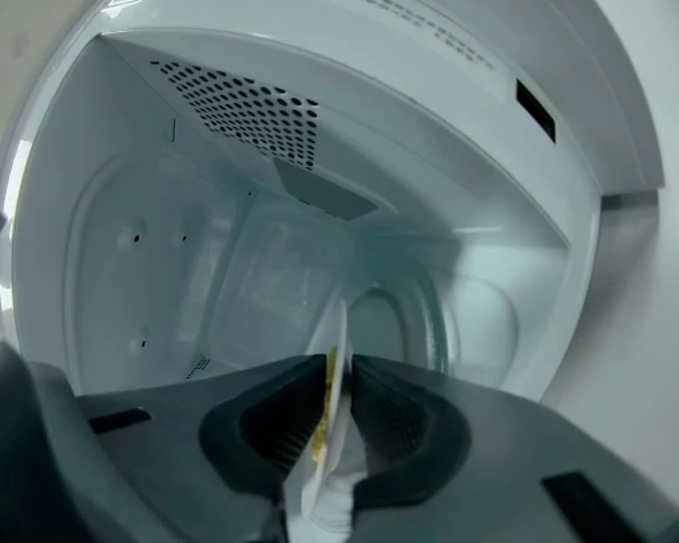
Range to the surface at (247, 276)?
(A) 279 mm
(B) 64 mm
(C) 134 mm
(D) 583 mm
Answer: A
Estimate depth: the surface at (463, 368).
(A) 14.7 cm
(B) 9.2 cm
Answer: B
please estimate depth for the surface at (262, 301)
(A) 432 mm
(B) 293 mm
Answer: B
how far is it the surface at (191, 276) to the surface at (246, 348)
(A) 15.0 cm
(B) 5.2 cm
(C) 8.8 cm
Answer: A
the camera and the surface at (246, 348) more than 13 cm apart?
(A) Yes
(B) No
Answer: A
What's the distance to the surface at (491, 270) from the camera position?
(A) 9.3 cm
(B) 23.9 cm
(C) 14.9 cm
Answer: A
